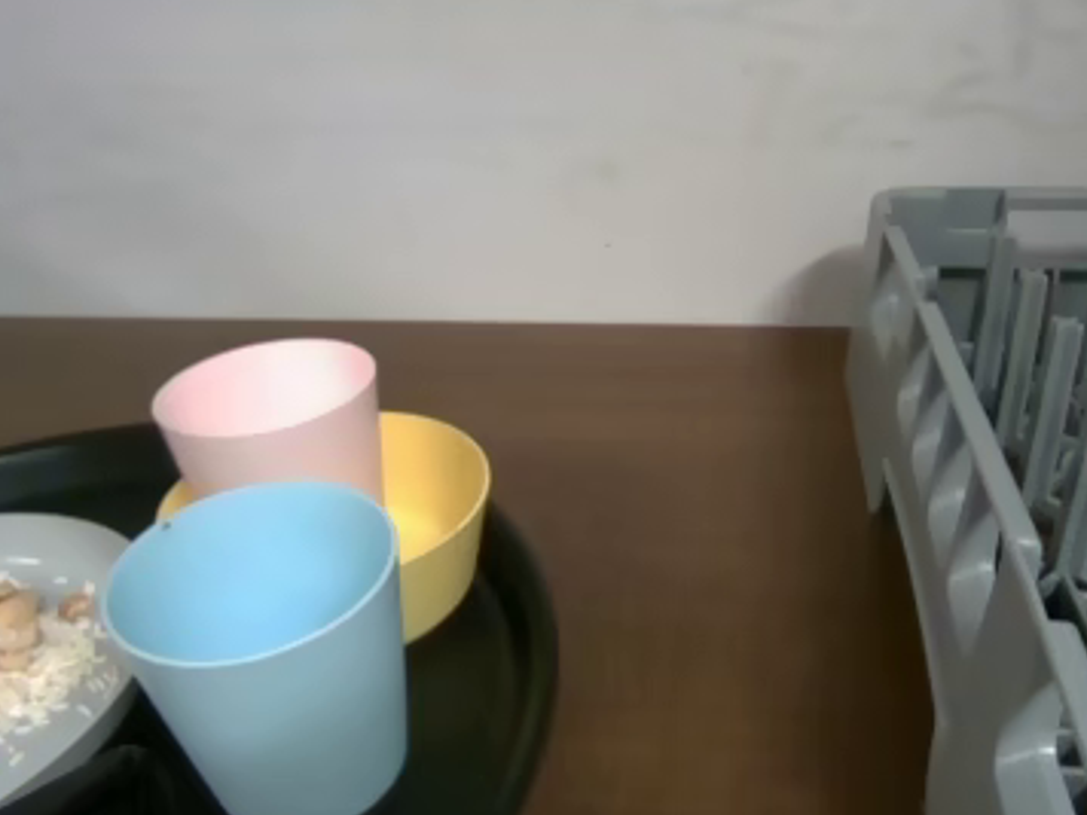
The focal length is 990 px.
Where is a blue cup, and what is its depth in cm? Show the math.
Position in the image: (254, 584)
Edges: (204, 500), (381, 796)
Apparent size = sqrt((381 - 204)^2 + (796 - 500)^2) = 345 px
Real size: about 10.2 cm
Depth = focal length * real size / apparent size = 990 * 10.2 / 345 = 29.3 cm
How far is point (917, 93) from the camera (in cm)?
54.8
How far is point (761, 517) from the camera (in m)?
0.441
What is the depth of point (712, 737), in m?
0.327
